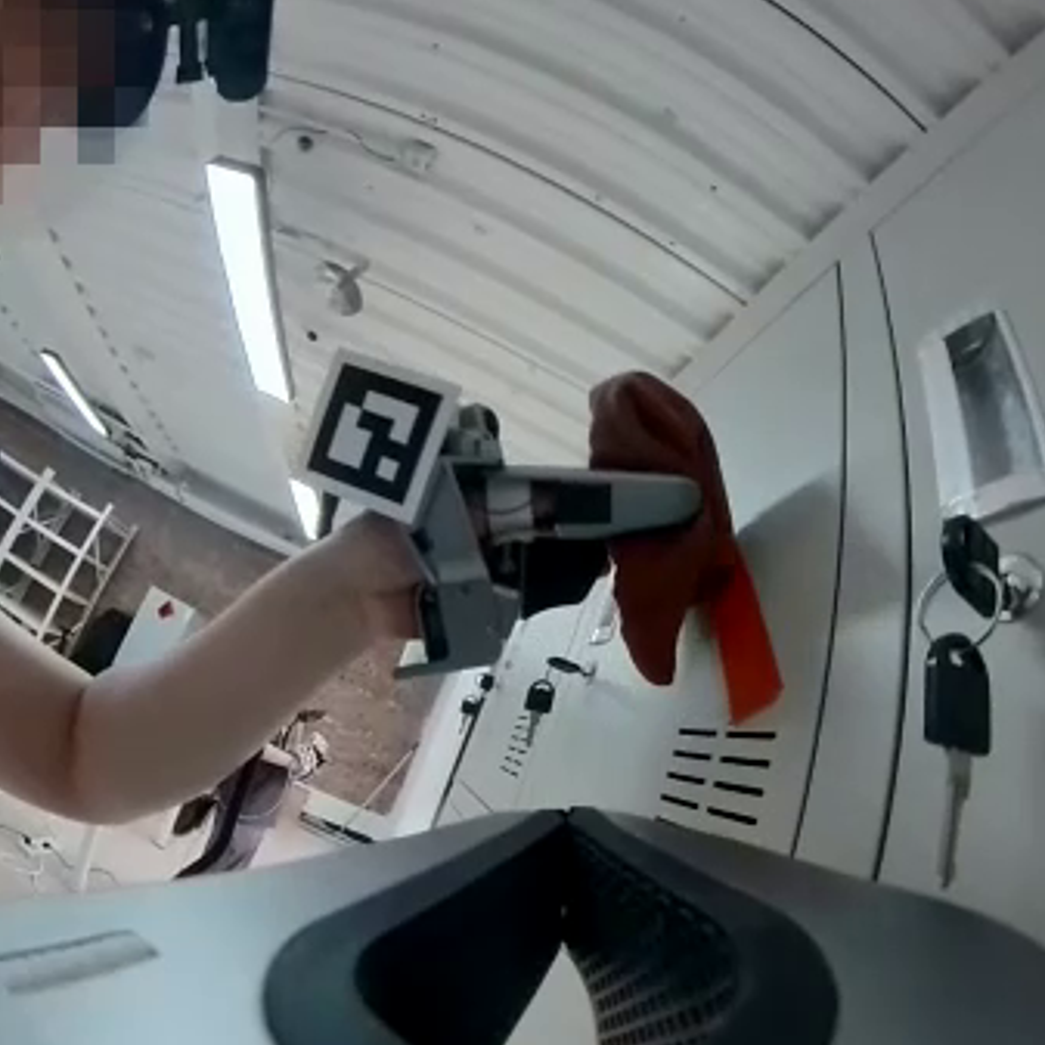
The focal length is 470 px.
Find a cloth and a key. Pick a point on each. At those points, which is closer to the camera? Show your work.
Cloth: pixel (646, 426), depth: about 22.4 cm
Key: pixel (956, 674), depth: about 8.1 cm
Compare the depths: 8.1 < 22.4
Closer: key
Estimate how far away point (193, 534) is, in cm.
444.1
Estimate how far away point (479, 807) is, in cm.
47.5
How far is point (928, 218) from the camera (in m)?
0.187
